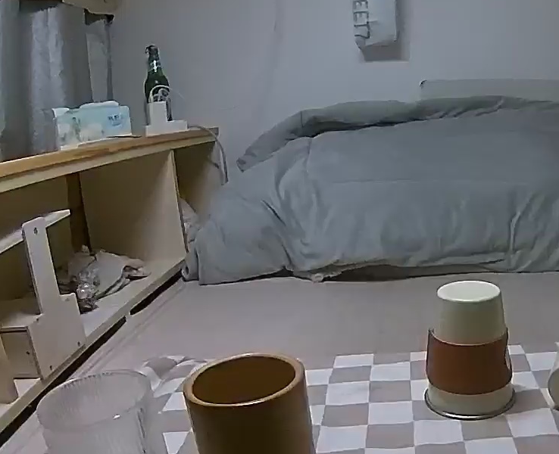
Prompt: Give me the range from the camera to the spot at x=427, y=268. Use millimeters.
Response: 1106 mm

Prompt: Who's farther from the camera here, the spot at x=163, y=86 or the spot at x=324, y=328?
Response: the spot at x=163, y=86

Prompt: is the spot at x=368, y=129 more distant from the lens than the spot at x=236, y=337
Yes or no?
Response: yes

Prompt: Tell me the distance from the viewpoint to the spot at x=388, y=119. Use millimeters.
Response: 1393 mm

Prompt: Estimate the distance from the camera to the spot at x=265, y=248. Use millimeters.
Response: 1154 mm

